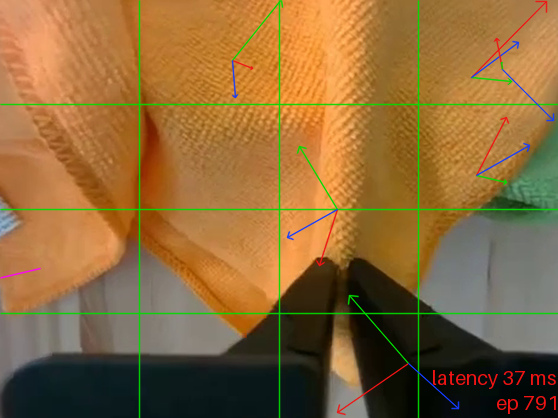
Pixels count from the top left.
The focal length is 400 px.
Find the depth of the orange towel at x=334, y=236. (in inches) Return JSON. {"estimate_in": 4.1}
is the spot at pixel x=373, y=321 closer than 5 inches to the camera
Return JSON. {"estimate": true}
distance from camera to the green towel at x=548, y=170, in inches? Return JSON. {"estimate_in": 4.7}
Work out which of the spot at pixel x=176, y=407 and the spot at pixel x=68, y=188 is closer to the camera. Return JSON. {"estimate": "spot at pixel x=176, y=407"}
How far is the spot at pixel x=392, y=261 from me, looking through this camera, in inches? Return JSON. {"estimate_in": 4.5}
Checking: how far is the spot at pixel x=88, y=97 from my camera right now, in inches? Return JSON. {"estimate_in": 3.9}
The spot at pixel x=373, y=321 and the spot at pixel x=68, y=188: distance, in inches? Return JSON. {"estimate_in": 5.2}
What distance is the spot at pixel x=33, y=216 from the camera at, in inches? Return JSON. {"estimate_in": 6.4}
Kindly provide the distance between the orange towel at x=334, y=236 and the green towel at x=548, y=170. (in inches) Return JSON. {"estimate_in": 3.0}
